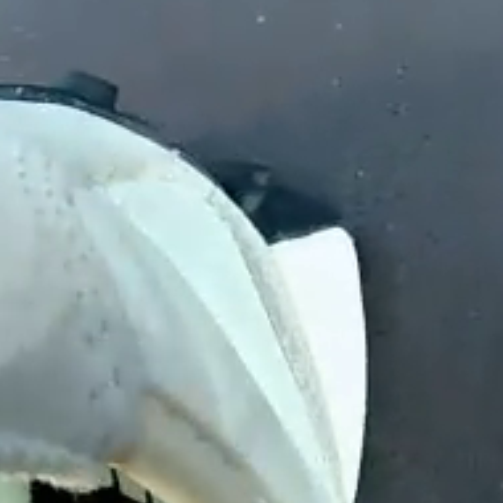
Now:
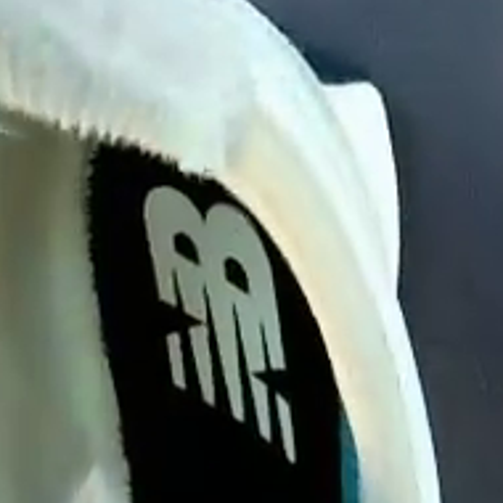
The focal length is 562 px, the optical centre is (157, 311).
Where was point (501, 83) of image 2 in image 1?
[493, 209]
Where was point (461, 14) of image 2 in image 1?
[451, 129]
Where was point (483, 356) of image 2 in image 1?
out of view
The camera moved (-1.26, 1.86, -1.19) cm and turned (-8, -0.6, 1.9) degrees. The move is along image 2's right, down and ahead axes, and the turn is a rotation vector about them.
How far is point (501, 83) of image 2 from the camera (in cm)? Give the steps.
Same point in image 1: (493, 209)
Lens distortion: too large to triangulate
Depth ~ 11.9 cm
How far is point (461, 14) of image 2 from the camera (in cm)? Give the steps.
Same point in image 1: (451, 129)
Lens distortion: too large to triangulate
Depth ~ 11.9 cm
